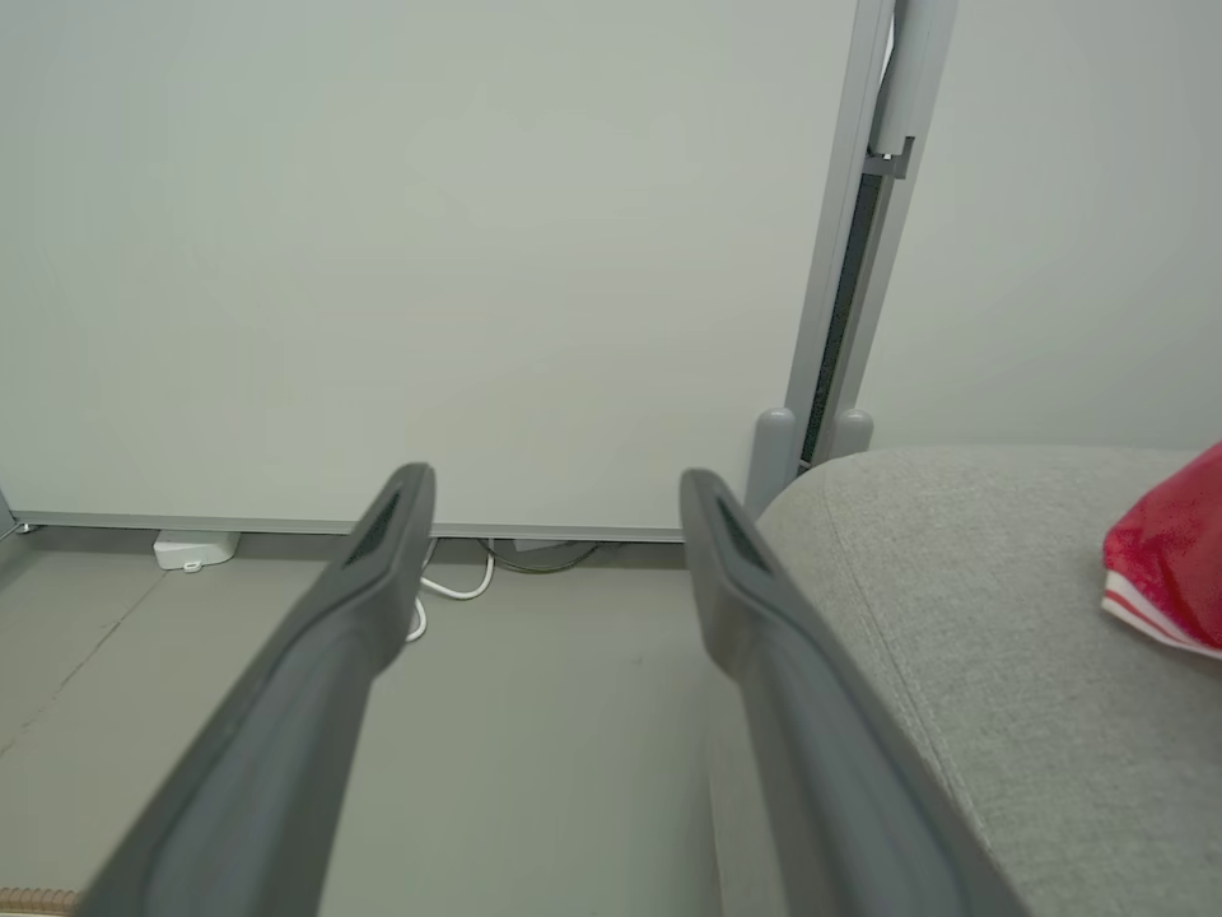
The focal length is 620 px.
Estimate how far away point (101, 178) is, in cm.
56.0
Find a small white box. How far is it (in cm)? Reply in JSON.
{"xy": [186, 549], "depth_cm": 78.9}
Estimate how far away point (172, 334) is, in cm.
63.6
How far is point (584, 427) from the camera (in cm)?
67.1
